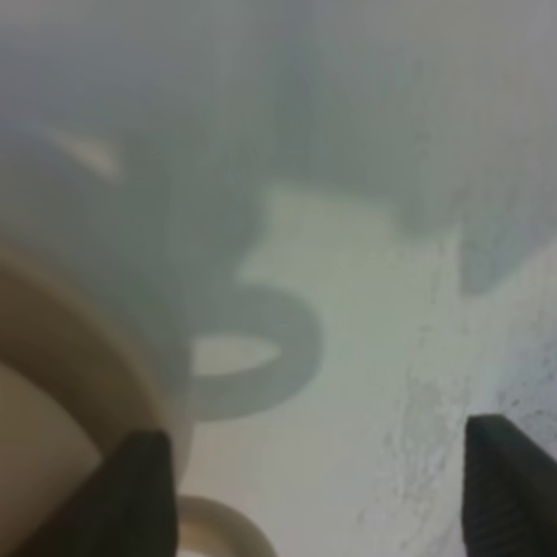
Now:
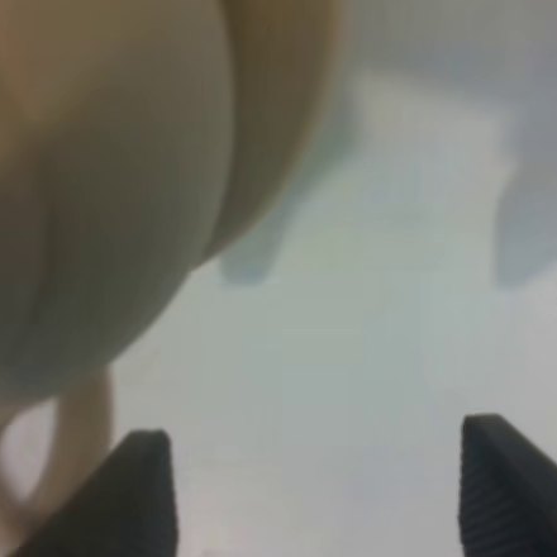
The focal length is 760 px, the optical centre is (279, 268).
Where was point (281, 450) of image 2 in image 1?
out of view
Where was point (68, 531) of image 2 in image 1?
on the gripper
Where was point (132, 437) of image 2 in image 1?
on the gripper
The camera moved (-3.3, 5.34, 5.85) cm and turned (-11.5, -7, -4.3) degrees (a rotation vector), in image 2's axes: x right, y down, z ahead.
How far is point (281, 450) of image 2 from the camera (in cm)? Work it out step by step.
Match in image 1: out of view, so can't triangulate
Depth: about 17.3 cm
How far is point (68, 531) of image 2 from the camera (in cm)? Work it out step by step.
Match in image 1: it moves with the camera, so can't triangulate
Depth: about 8.8 cm
